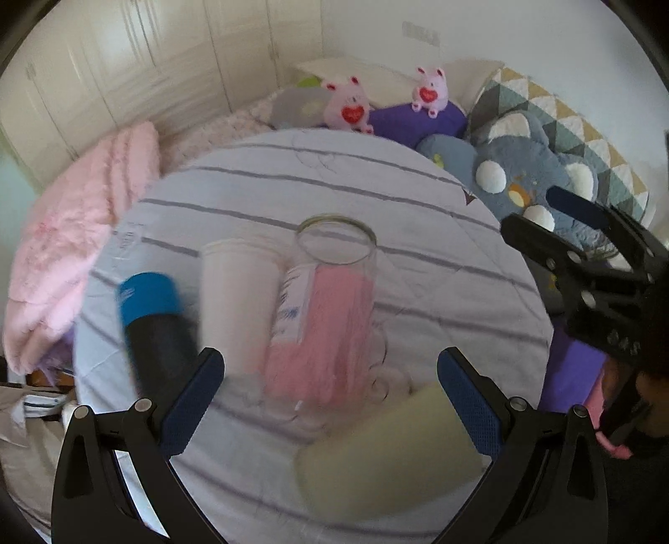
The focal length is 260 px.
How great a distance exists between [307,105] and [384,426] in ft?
3.80

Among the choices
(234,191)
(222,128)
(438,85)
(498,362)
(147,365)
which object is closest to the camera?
(147,365)

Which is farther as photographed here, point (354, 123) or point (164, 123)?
point (164, 123)

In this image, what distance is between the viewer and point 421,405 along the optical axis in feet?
0.43

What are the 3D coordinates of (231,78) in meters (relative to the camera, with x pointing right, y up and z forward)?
(-0.667, 1.341, 1.290)

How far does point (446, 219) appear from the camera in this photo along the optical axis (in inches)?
10.16

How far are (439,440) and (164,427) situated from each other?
0.13 m

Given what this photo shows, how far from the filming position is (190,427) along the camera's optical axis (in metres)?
0.07

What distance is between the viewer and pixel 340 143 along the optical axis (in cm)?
32.5

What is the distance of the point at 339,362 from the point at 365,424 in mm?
42

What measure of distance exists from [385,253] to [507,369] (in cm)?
16.2

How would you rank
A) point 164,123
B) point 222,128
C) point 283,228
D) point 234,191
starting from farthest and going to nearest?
point 164,123
point 222,128
point 234,191
point 283,228

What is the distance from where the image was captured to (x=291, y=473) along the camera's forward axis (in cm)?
15.3

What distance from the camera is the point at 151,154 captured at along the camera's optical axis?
808 millimetres

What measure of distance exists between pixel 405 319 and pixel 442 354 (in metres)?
0.11

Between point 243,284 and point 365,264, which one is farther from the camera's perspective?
point 365,264

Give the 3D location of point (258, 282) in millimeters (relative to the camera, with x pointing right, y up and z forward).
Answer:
(-49, -5, 175)

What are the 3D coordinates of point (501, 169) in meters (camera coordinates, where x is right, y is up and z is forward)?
(0.457, 0.280, 0.532)

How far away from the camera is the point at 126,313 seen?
0.16m

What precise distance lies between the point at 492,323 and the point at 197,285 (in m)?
0.28

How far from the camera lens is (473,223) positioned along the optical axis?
25.6 centimetres

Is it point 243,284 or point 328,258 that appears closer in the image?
point 243,284

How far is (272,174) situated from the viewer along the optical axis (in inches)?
11.78
